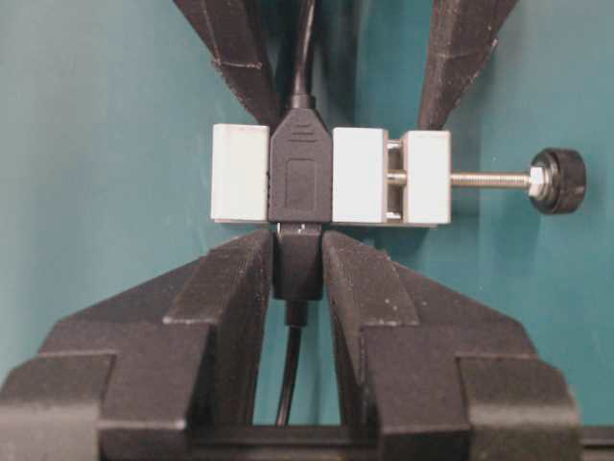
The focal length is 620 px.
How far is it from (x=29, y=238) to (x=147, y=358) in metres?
0.122

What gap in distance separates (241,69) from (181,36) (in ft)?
0.155

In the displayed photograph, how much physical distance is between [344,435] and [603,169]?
0.158 m

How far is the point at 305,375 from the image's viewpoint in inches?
7.27

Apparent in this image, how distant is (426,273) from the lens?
0.191 meters

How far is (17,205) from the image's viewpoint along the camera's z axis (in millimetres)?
183

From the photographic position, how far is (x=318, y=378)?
0.185 meters

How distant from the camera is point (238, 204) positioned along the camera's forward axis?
6.26 inches

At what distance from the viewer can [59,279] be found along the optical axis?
182 millimetres

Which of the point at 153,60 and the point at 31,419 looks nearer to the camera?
the point at 31,419

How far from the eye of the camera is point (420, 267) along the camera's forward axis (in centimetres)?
19.0

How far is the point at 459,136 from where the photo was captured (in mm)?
194

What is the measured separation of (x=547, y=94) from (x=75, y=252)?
0.153m

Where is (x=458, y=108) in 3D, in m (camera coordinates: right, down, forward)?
(0.048, -0.041, 0.194)

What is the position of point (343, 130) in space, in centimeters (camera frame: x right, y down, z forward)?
(1.1, -2.9, 16.3)

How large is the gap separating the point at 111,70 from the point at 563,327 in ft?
0.521

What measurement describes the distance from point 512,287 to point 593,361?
3.3 centimetres

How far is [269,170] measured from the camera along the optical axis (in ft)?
0.530

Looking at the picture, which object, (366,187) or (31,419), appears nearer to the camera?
(31,419)

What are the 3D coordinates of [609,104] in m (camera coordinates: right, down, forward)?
(0.097, -0.043, 0.198)

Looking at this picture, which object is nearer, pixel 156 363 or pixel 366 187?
pixel 156 363
